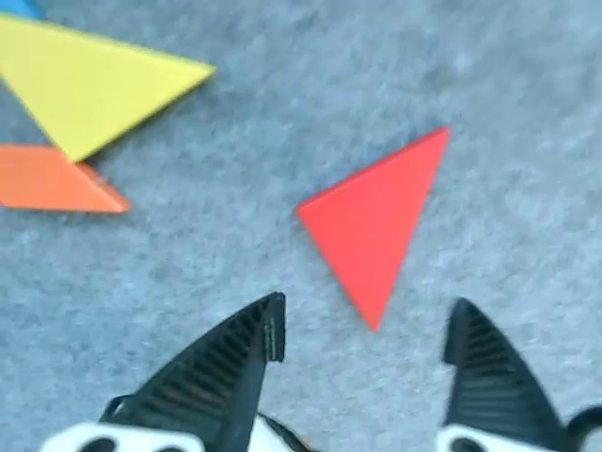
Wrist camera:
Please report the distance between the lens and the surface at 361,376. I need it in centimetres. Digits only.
20.4
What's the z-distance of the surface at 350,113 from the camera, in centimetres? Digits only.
16.2
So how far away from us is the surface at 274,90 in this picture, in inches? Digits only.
6.3
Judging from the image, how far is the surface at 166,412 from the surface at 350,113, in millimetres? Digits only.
121
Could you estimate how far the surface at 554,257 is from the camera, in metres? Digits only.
0.181
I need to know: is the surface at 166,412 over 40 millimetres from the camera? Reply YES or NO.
YES
